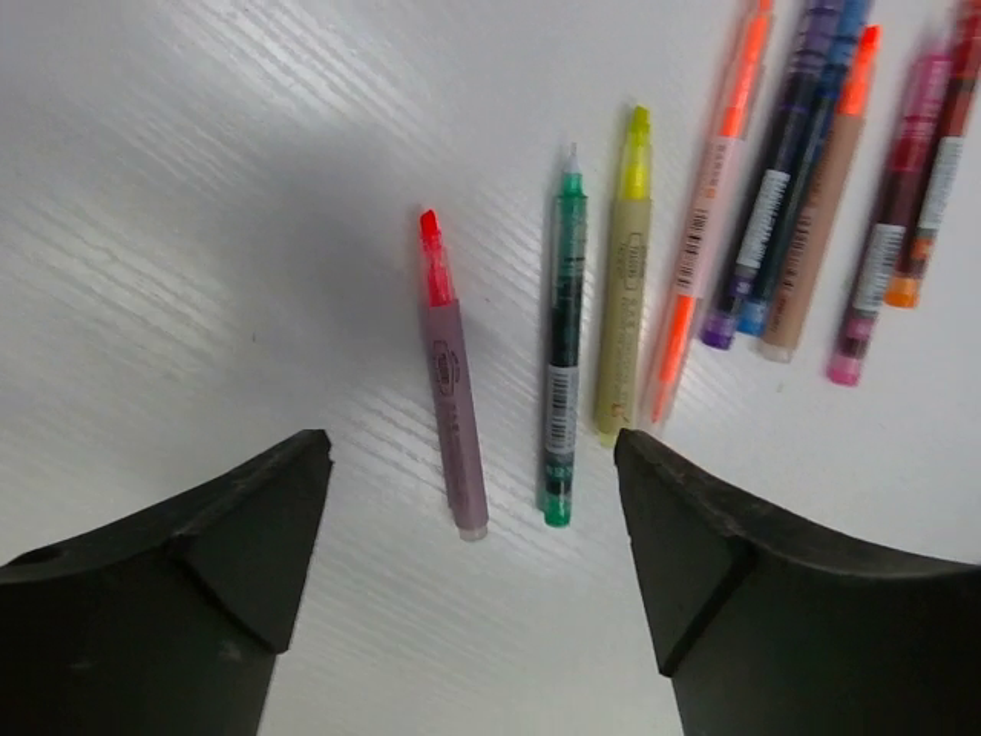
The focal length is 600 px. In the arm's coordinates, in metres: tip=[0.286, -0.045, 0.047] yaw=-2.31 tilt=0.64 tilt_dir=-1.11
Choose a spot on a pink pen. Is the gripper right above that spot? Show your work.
Pink pen: at (905, 175)
Spot straight below the gripper: (444, 396)
Offset right in the image ≈ 0.156 m
Offset up in the image ≈ 0.065 m
Image right, in the arm's axes = (cos(yaw), sin(yaw)) = (cos(-2.31), sin(-2.31)) = (-0.674, -0.739)
Image up, in the arm's axes = (-sin(yaw), cos(yaw)) = (0.739, -0.674)
Move = offset right × image right + offset up × image up = 0.156 × (-0.674, -0.739) + 0.065 × (0.739, -0.674) = (-0.057, -0.159) m
Target = tip + move = (0.286, -0.045) + (-0.057, -0.159) = (0.229, -0.204) m
Distance to move = √((-0.057)² + (-0.159)²) = 0.169 m
Lined up (within 0.02 m)? 0.169 ≥ 0.02, so no
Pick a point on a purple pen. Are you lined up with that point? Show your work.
Purple pen: at (445, 325)
Spot straight below the gripper: (444, 396)
Offset right in the image ≈ 0.001 m
Offset up in the image ≈ 0.023 m
Image right, in the arm's axes = (cos(yaw), sin(yaw)) = (cos(-2.31), sin(-2.31)) = (-0.674, -0.739)
Image up, in the arm's axes = (-sin(yaw), cos(yaw)) = (0.739, -0.674)
Move = offset right × image right + offset up × image up = 0.001 × (-0.674, -0.739) + 0.023 × (0.739, -0.674) = (0.016, -0.016) m
Target = tip + move = (0.286, -0.045) + (0.016, -0.016) = (0.302, -0.061) m
Distance to move = √(0.016² + (-0.016)²) = 0.023 m
Lined up (within 0.02 m)? 0.023 ≥ 0.02, so no
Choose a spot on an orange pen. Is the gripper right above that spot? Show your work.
Orange pen: at (721, 164)
Spot straight below the gripper: (444, 396)
Offset right in the image ≈ 0.085 m
Offset up in the image ≈ 0.068 m
Image right, in the arm's axes = (cos(yaw), sin(yaw)) = (cos(-2.31), sin(-2.31)) = (-0.674, -0.739)
Image up, in the arm's axes = (-sin(yaw), cos(yaw)) = (0.739, -0.674)
Move = offset right × image right + offset up × image up = 0.085 × (-0.674, -0.739) + 0.068 × (0.739, -0.674) = (-0.007, -0.109) m
Target = tip + move = (0.286, -0.045) + (-0.007, -0.109) = (0.279, -0.154) m
Distance to move = √((-0.007)² + (-0.109)²) = 0.109 m
Lined up (within 0.02 m)? 0.109 ≥ 0.02, so no
